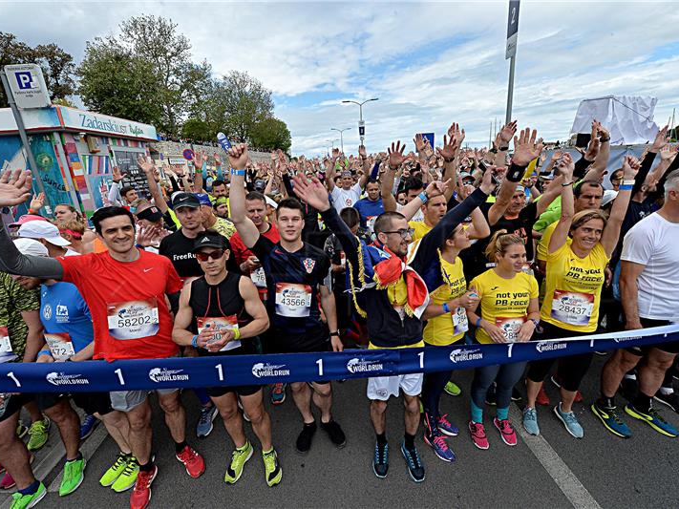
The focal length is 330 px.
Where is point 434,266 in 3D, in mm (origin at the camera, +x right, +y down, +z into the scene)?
(758, 100, 2593)

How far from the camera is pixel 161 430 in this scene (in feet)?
10.8

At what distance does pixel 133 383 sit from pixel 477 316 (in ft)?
9.21

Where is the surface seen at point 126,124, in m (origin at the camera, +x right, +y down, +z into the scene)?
(-9.09, -5.55, 14.07)

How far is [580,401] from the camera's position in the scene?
3.36 m

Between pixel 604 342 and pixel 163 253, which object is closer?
pixel 604 342

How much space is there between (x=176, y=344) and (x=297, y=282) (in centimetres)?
110

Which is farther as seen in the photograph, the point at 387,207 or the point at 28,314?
the point at 387,207

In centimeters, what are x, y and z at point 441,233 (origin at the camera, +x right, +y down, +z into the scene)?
(76, -15, 240)

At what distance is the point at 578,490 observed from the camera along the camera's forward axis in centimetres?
241

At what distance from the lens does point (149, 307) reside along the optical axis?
246cm

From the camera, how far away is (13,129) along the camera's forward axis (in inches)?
401

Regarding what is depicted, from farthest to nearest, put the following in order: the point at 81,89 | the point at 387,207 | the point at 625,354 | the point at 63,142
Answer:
the point at 81,89
the point at 63,142
the point at 387,207
the point at 625,354

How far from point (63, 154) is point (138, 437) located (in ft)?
37.8

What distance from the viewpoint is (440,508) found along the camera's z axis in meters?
2.36

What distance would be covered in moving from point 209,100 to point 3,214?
43783mm

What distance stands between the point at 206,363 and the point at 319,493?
53.0 inches

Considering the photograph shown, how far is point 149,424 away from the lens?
8.99 feet

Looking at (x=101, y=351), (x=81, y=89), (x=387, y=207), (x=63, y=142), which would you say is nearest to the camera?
(x=101, y=351)

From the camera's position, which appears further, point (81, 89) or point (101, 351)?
point (81, 89)

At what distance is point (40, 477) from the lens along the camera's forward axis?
282 centimetres

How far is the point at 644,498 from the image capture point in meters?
2.31

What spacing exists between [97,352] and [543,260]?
4.04m
